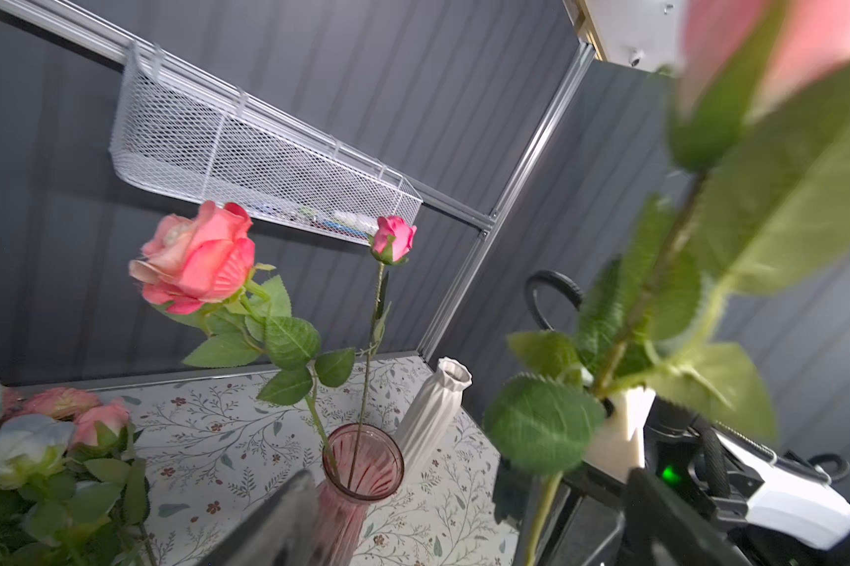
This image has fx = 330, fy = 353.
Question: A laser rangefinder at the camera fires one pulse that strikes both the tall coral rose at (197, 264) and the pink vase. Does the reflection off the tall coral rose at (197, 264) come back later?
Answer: no

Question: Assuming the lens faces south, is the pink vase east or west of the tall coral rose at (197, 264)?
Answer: west

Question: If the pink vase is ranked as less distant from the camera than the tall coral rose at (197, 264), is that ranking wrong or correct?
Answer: wrong

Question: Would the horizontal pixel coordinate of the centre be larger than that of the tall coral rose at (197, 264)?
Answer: yes

